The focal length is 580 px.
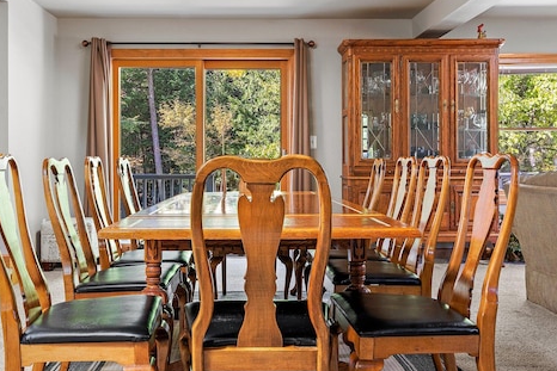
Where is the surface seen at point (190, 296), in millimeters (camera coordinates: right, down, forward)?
(-494, 623, 3235)

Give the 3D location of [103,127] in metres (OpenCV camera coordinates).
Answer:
(-1.76, -0.59, 5.68)

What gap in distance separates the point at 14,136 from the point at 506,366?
4019 mm

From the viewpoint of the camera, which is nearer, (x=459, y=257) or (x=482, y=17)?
(x=459, y=257)

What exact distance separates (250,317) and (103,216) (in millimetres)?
1560

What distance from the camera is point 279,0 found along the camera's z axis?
5.19 metres

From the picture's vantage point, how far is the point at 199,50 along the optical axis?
5865mm

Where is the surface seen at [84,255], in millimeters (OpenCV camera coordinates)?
(-889, 323, 2606)

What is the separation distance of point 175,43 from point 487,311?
4736 mm

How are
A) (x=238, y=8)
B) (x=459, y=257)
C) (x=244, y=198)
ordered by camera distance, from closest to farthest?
(x=244, y=198), (x=459, y=257), (x=238, y=8)

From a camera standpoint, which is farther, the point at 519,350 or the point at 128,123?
the point at 128,123

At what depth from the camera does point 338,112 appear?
6.02 m

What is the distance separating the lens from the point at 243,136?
6.16 m

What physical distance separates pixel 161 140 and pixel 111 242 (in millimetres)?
3002

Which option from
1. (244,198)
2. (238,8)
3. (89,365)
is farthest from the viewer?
(238,8)

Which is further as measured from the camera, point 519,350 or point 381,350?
point 519,350

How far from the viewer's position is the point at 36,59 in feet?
17.2

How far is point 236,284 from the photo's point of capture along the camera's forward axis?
4.58m

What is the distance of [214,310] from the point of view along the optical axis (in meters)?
1.93

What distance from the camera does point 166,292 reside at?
2406 millimetres

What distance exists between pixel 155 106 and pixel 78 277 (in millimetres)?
3758

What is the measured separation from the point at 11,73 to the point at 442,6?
3760 mm

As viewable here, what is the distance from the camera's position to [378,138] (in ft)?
18.3
